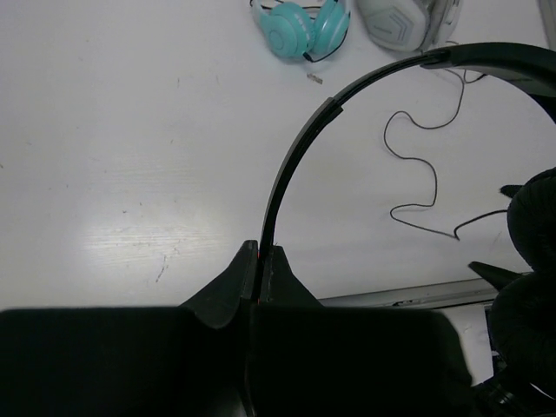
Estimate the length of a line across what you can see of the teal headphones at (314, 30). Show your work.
True span ~ 14.2 cm
Opposite edges: (262, 30), (347, 30)
Span in the image = 347 - 262 = 85 px
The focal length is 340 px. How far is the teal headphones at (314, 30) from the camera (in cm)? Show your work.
Distance from the camera = focal length * true span / span in the image = 340 * 14.2 / 85 = 56.8 cm
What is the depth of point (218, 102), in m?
0.569
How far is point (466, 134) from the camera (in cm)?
65.8
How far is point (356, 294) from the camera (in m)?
0.563
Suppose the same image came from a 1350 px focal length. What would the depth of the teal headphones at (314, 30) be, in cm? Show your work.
Distance from the camera = focal length * true span / span in the image = 1350 * 14.2 / 85 = 225.5 cm
